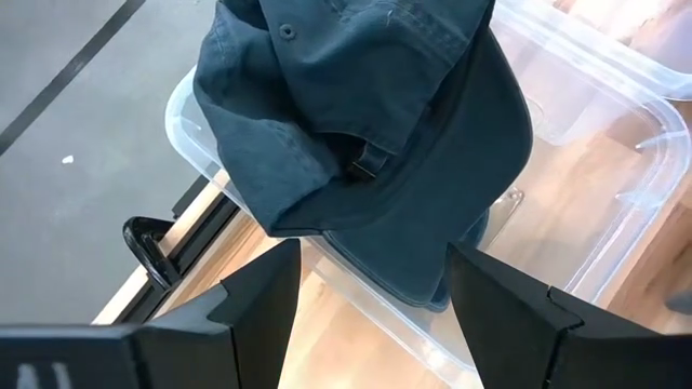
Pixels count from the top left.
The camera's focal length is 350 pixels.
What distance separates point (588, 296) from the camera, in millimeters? 173 millimeters
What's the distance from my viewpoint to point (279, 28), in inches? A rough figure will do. 7 inches
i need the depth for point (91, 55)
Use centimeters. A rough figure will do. 146 centimeters
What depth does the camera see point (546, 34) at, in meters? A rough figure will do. 0.20 meters
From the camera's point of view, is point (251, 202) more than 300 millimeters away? no
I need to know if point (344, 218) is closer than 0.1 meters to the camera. no
